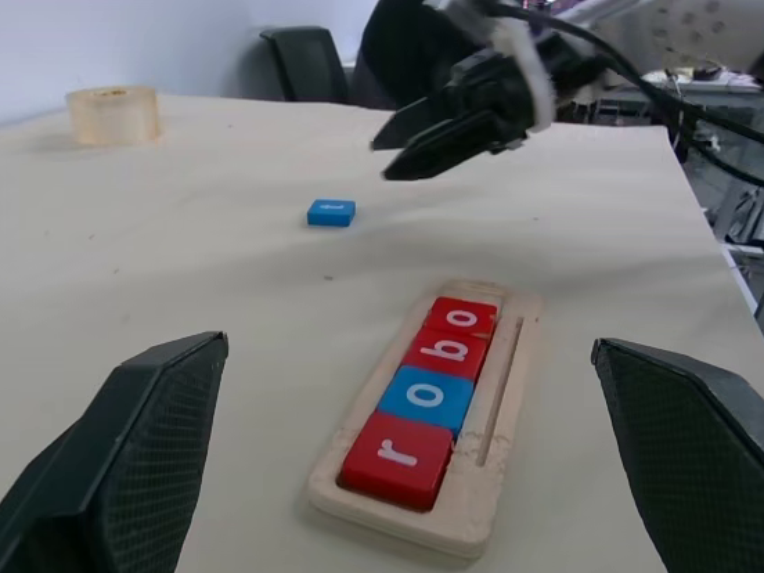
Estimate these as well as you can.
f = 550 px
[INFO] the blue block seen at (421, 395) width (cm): 2.9
